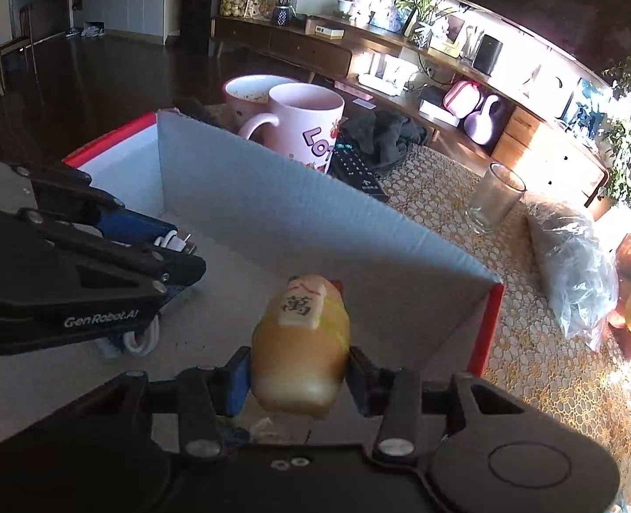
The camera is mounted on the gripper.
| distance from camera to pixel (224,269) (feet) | 0.9 |
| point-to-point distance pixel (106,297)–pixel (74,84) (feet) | 9.0 |
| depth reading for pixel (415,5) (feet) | 4.3 |
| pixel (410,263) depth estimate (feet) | 0.6 |
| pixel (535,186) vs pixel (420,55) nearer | pixel (535,186) |
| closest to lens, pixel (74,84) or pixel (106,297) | pixel (106,297) |
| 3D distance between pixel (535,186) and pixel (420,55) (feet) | 3.0 |
